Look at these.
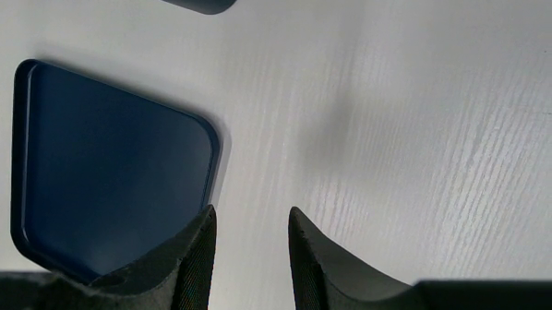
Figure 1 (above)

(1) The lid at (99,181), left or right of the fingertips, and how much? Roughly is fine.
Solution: 13 cm to the left
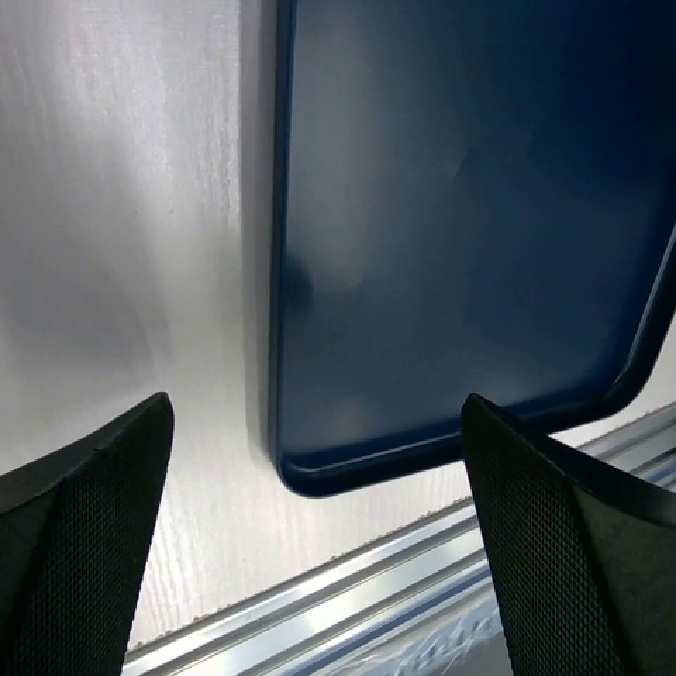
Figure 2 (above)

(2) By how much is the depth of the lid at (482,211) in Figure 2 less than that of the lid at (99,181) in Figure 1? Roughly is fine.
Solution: 10 cm
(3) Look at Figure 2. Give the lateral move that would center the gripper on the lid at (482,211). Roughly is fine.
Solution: 6 cm to the right
